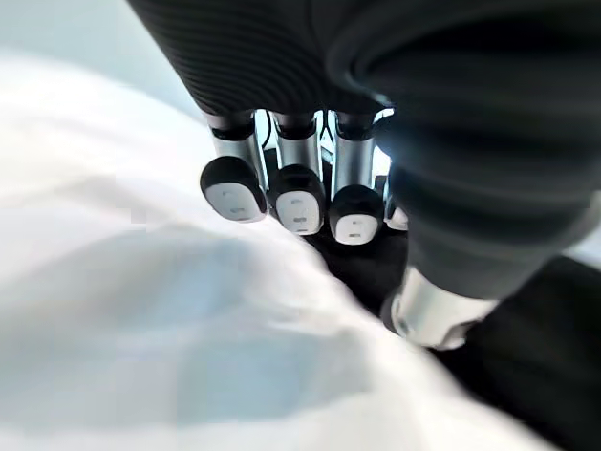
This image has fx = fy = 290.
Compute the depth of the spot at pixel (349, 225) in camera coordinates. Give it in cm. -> About 12.5 centimeters from the camera.
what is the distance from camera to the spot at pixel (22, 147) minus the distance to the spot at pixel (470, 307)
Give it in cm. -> Roughly 13.4 centimeters farther from the camera.
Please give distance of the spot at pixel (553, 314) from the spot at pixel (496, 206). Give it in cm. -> Around 14.6 centimeters, point to point.
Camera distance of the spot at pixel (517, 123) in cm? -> Somewhere near 4.7 centimeters.
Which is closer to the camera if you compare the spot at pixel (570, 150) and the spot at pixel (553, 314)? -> It looks like the spot at pixel (570, 150) is nearer.
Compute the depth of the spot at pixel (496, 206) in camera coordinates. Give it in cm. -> Its depth is about 5.7 centimeters.
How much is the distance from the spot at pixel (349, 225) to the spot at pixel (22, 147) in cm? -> approx 24.3 centimeters
